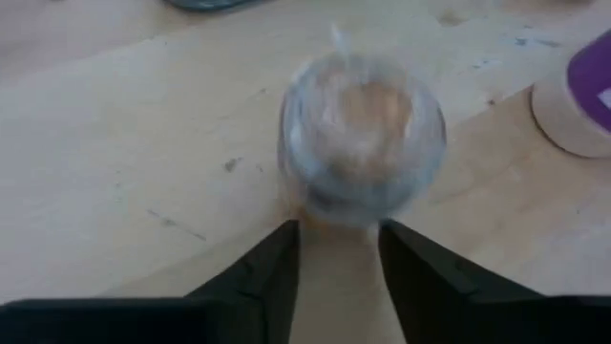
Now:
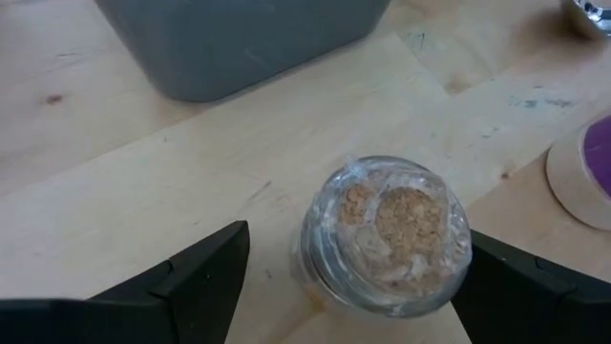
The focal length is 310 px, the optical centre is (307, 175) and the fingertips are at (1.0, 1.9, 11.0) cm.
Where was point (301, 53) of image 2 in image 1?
out of view
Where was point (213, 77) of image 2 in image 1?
out of view
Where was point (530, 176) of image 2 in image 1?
[515, 105]
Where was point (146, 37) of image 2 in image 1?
out of view
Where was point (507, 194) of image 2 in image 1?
[492, 119]
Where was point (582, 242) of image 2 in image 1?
[561, 167]
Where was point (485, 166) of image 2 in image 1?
[472, 92]
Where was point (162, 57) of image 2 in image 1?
out of view
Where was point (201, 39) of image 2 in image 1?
out of view
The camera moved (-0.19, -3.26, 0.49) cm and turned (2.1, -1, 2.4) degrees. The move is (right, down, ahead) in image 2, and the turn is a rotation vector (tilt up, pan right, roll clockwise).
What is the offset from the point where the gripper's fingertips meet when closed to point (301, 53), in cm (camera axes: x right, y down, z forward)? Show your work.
Match in image 1: out of view, so can't triangulate
Estimated depth ≈ 13.8 cm
Right of the camera = (x - centre x) × depth / focal length = (301 - 307) × 13.8 / 310 = -0.3 cm
Down from the camera = (y - centre y) × depth / focal length = (53 - 175) × 13.8 / 310 = -5.4 cm
From the fingertips = (right, down, depth) - fingertips = (-0.3, -5.4, 13.8) - (1.0, 1.9, 11.0) = (-1.3, -7.3, 2.8) cm
Would closing now pinch that exact spot? no
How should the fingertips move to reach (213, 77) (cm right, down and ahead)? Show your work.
Match in image 1: out of view, so can't triangulate
Estimated depth ≈ 11.9 cm
Right of the camera = (x - centre x) × depth / focal length = (213 - 307) × 11.9 / 310 = -3.6 cm
Down from the camera = (y - centre y) × depth / focal length = (77 - 175) × 11.9 / 310 = -3.8 cm
From the fingertips = (right, down, depth) - fingertips = (-3.6, -3.8, 11.9) - (1.0, 1.9, 11.0) = (-4.6, -5.7, 0.9) cm
Would closing now pinch that exact spot? no
